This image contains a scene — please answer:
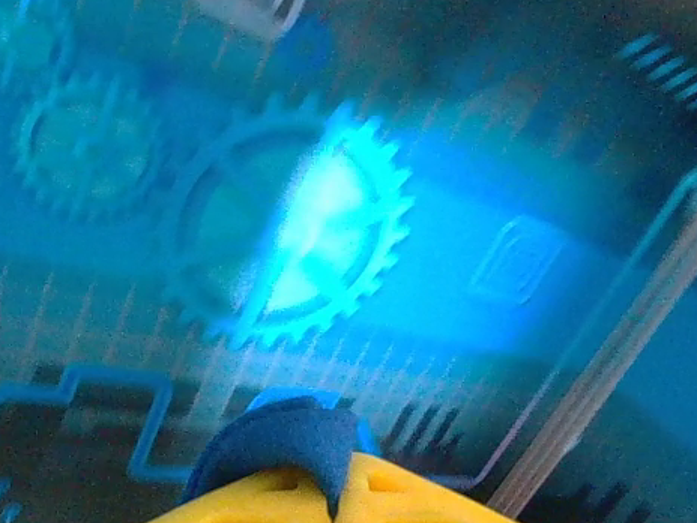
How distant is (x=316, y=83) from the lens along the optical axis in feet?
1.778

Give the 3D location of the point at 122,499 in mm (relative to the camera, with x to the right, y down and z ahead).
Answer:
(-272, 286, 684)

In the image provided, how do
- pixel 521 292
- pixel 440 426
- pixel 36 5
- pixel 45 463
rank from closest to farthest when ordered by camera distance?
1. pixel 36 5
2. pixel 45 463
3. pixel 521 292
4. pixel 440 426

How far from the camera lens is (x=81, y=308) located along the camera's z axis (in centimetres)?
55.0

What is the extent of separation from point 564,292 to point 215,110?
558 millimetres

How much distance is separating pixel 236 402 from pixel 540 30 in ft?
1.733

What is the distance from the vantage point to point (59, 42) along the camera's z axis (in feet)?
1.441

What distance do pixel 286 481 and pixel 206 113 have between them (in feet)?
1.563

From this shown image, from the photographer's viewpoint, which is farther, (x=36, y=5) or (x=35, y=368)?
(x=35, y=368)

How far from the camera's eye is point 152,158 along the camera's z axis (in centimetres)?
51.1

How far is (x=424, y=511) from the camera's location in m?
0.071

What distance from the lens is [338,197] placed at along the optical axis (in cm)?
61.1

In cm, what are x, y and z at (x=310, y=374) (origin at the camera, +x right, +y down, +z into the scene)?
(-4.7, 13.9, 71.5)

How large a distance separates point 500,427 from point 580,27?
598mm

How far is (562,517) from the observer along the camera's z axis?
0.950 meters

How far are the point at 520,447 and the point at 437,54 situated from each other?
68.7 centimetres

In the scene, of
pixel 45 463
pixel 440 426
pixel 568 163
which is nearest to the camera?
pixel 45 463

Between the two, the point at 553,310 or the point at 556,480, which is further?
the point at 556,480

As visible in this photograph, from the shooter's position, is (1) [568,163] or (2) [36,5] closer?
(2) [36,5]

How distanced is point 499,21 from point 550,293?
392 millimetres

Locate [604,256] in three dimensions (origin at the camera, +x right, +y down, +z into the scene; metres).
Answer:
(0.359, -0.007, 0.831)

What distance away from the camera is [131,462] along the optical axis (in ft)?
2.179

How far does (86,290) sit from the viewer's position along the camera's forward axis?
1.784 feet
